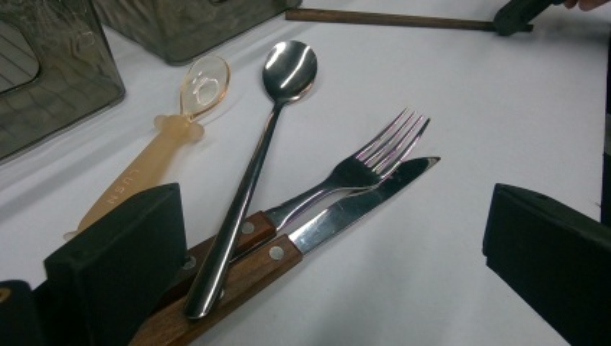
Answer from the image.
range to the amber plastic spoon located at <179, 117> (cm) = 16.8
the fork located at <360, 169> / the knife located at <360, 206> distance (cm) = 2.4
the steel spoon located at <265, 137>/point <267, 68> closer to camera = steel spoon located at <265, 137>
the knife located at <360, 206> distance to camera (cm) = 15.5
